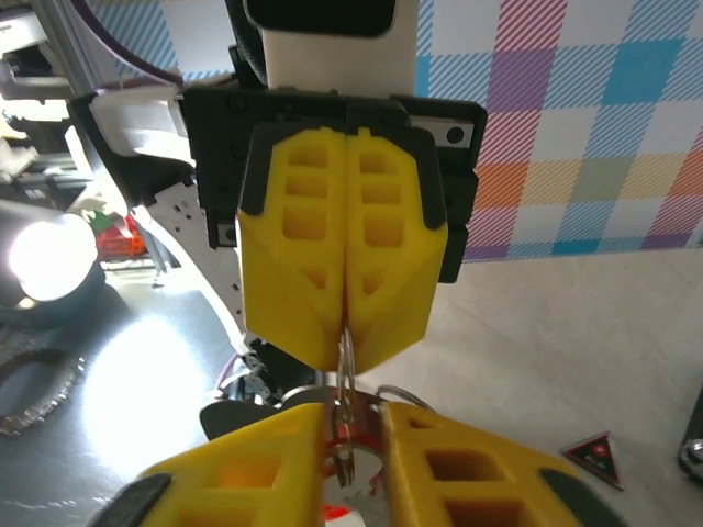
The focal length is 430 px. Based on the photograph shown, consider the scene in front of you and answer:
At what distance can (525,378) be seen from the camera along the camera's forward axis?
59.0 cm

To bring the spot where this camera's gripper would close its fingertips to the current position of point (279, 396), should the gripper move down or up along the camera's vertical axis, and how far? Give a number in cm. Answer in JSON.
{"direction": "down", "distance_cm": 10.9}

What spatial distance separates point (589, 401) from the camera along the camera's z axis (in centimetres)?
55.7

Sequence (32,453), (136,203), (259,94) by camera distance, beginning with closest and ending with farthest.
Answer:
1. (259,94)
2. (136,203)
3. (32,453)

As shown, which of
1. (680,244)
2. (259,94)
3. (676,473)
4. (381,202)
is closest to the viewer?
(381,202)

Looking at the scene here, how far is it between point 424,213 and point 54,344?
2.517ft

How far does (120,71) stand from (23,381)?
0.472 metres

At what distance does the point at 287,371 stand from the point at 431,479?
42.8 cm

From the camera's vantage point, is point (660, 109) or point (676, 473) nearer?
point (676, 473)

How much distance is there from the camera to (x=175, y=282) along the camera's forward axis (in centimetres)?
78.1

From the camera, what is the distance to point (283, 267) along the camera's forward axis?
93mm

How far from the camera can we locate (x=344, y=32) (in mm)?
126

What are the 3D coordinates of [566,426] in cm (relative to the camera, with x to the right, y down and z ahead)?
(27.5, 20.2, 53.5)

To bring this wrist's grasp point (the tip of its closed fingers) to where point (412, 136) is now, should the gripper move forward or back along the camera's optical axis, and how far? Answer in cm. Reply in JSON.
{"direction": "forward", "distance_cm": 3.0}

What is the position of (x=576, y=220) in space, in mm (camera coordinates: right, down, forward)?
(424, -83, 793)

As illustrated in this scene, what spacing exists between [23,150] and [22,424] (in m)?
0.859

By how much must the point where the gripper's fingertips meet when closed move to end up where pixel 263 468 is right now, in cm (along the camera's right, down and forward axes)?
(-1.5, -0.1, -2.1)

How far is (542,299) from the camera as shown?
697mm

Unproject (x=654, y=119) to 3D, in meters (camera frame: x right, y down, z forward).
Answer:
(0.481, -0.228, 0.667)

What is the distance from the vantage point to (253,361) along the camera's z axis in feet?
1.575

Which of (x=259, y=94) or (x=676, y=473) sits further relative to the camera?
(x=676, y=473)

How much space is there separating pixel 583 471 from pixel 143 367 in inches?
23.69

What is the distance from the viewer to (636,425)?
529 millimetres

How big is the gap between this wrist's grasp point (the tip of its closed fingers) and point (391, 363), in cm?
54.3

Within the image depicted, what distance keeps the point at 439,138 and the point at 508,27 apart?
0.532 metres

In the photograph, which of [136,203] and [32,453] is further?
[32,453]

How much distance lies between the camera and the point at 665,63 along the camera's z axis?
61.1 cm
